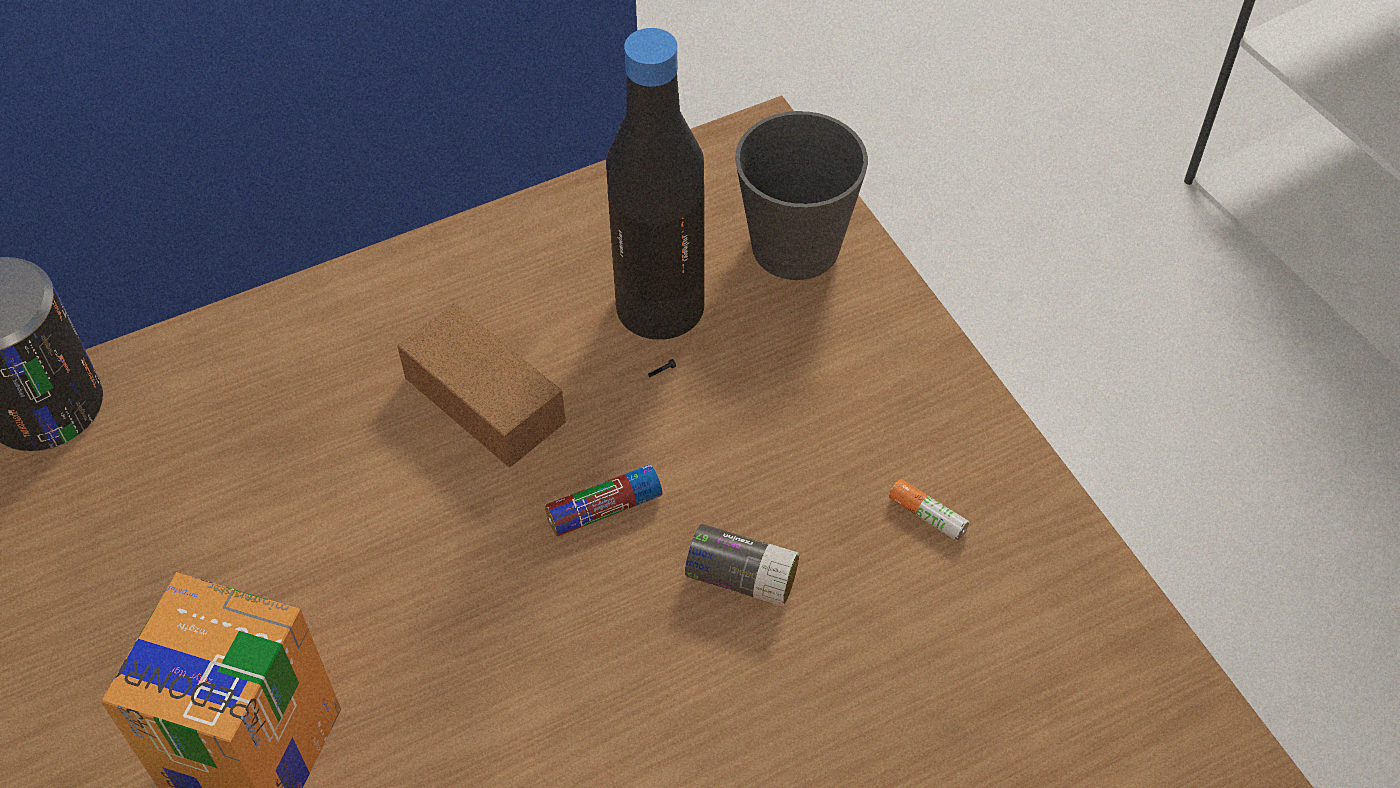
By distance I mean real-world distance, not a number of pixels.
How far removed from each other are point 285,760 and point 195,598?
102 mm

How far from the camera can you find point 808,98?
2.179m

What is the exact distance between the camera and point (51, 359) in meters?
1.003

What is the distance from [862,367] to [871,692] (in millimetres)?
234

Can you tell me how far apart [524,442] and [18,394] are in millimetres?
305

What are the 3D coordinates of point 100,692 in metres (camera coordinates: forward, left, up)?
(0.957, 0.345, -0.172)

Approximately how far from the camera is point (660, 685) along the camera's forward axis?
958 mm

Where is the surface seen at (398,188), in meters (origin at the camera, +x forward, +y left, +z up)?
(1.538, 0.279, 0.190)

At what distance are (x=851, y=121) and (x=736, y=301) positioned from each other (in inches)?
42.57

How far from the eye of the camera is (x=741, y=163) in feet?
3.582

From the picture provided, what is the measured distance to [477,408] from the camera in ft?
3.376

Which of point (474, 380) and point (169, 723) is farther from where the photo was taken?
point (474, 380)

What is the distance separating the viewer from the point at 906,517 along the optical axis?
40.33 inches

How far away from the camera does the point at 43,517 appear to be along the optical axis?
102.6 centimetres

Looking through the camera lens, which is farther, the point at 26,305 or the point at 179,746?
the point at 26,305

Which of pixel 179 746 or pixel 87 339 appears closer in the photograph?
pixel 179 746

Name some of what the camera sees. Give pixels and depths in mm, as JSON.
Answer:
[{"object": "battery", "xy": [929, 509], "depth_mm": 1012}]

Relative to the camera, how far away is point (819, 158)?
3.706 feet
